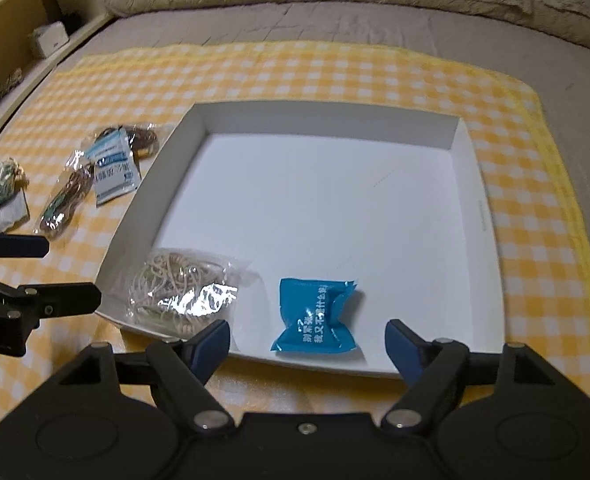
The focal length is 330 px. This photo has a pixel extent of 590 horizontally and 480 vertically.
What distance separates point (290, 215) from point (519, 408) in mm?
280

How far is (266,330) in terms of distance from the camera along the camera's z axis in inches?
10.20

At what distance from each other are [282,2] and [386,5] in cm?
26.0

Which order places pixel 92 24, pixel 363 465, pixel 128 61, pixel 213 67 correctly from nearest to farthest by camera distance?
pixel 363 465 → pixel 213 67 → pixel 128 61 → pixel 92 24

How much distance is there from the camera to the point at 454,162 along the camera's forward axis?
1.091 ft

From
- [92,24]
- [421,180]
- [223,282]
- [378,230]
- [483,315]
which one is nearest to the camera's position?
[483,315]

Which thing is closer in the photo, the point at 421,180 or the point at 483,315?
the point at 483,315

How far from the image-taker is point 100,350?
0.077m

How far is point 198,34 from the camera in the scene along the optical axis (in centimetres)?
60.5

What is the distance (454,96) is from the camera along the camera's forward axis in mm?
411

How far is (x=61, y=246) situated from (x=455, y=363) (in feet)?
1.350

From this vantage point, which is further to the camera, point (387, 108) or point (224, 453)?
point (387, 108)

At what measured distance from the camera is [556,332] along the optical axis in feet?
0.732

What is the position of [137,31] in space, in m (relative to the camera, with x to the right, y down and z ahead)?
(-0.418, -0.544, 0.661)

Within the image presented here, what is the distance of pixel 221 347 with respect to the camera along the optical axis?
0.118 metres

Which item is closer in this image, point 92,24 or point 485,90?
point 485,90

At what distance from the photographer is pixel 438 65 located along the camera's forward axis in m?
0.454

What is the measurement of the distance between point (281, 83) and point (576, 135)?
1.567 ft

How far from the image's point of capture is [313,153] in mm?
361

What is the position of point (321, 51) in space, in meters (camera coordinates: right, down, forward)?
(0.042, -0.322, 0.494)

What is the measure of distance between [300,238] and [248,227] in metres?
0.052

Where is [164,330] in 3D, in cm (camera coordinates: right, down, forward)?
(-10.2, 7.0, 23.6)

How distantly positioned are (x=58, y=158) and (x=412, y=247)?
20.33 inches
